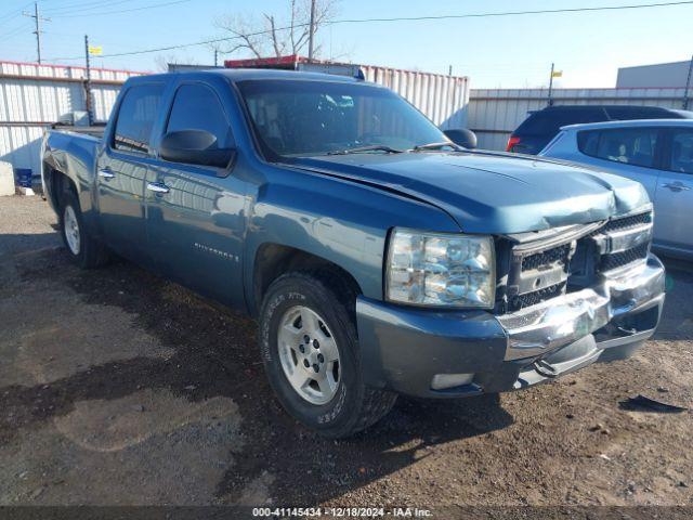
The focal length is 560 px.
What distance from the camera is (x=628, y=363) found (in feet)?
13.4

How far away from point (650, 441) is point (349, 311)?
1.84 metres

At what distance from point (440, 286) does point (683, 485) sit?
5.21 feet

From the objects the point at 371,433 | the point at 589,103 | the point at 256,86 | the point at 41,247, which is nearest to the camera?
the point at 371,433

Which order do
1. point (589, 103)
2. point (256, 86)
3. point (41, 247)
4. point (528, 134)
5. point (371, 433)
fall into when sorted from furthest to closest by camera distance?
point (589, 103) > point (528, 134) > point (41, 247) > point (256, 86) > point (371, 433)

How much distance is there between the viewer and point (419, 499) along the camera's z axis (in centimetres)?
259

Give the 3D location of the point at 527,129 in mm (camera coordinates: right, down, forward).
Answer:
(3242, -2332, 10086)

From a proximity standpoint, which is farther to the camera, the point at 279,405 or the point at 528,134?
the point at 528,134

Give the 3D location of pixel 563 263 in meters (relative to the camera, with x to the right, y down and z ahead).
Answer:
(1.08, 0.02, 2.80)

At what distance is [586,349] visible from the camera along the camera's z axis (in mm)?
2811

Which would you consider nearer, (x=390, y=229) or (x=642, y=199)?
(x=390, y=229)

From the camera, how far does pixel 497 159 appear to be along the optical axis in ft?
11.5

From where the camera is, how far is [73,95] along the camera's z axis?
15.1 meters

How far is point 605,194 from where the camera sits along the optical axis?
2.97 m

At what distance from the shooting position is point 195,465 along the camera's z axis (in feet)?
9.25

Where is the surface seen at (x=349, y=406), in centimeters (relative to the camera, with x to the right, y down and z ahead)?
(1, 73, 281)

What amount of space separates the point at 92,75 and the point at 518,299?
16.2 m

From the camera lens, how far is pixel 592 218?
2.84 metres

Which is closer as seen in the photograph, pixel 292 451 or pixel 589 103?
pixel 292 451

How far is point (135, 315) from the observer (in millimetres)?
4859

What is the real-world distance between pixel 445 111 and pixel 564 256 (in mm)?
14774

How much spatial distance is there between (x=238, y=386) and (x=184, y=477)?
0.93 m

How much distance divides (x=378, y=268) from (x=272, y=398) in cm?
138
